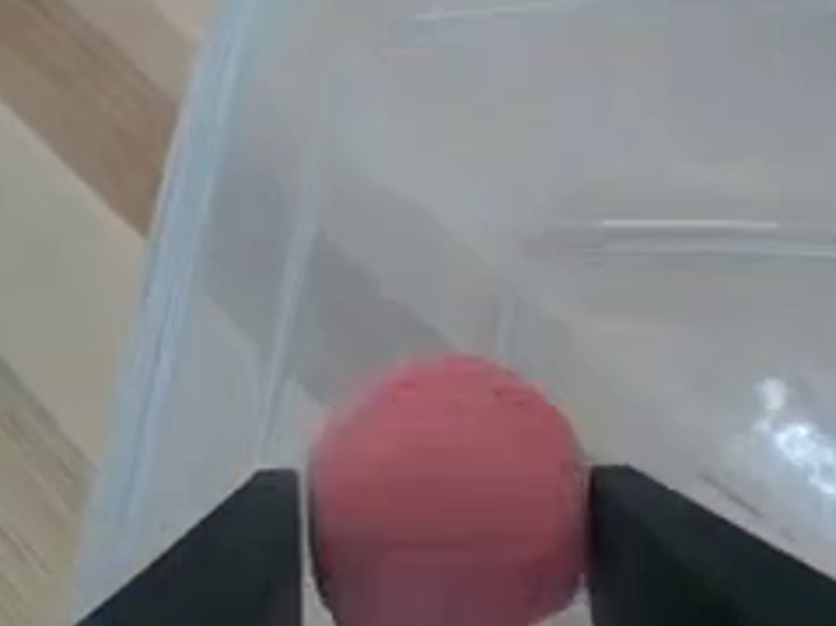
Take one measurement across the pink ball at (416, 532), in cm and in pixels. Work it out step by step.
Actual size ≈ 2.8 cm
Edges: (324, 599), (568, 423)
Apparent size = √((568 − 324)² + (599 − 423)²) = 301 px
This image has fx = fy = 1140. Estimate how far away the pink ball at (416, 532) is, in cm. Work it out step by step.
Depth = focal length × actual size / apparent size = 1140 × 2.8 / 301 = 10.6 cm
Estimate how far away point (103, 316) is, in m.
0.264
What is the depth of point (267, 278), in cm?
16.2
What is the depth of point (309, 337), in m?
0.241
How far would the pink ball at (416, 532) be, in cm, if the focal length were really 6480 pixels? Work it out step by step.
Depth = focal length × actual size / apparent size = 6480 × 2.8 / 301 = 60.3 cm
